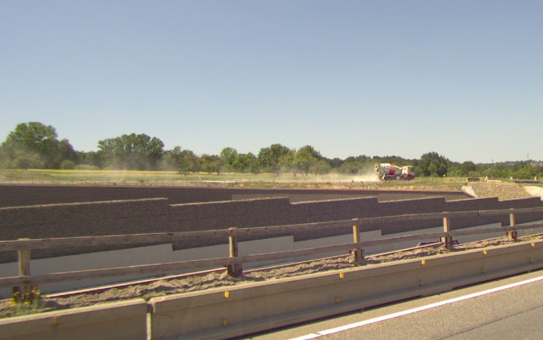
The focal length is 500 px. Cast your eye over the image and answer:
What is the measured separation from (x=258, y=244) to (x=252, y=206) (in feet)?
9.51

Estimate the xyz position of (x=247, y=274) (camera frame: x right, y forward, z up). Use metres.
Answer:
(-1.47, 33.62, -6.66)

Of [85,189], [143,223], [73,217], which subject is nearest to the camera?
[73,217]

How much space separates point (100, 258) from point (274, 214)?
13055 millimetres

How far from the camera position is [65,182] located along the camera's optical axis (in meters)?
81.5

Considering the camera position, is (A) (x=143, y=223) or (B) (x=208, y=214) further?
(B) (x=208, y=214)

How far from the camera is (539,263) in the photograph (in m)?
8.31

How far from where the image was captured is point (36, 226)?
32076 mm

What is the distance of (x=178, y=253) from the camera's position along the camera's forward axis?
118ft

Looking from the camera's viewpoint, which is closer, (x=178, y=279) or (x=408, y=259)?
(x=408, y=259)

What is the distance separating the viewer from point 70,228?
3295 cm

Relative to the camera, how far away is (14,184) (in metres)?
75.6

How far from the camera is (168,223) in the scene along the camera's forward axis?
118ft

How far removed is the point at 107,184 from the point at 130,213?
49.4 m

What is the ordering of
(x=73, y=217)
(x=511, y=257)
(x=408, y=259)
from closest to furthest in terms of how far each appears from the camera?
(x=511, y=257)
(x=408, y=259)
(x=73, y=217)

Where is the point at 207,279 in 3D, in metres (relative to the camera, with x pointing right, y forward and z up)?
(-3.91, 32.27, -6.58)

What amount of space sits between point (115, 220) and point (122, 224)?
19.0 inches

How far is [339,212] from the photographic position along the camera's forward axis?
44109 mm

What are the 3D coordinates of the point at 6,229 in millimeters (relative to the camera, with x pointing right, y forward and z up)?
(-14883, 31281, -3304)

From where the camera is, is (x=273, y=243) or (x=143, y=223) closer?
(x=143, y=223)

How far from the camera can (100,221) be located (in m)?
33.9

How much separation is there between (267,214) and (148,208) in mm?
9322

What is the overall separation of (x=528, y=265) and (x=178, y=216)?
30.4 metres
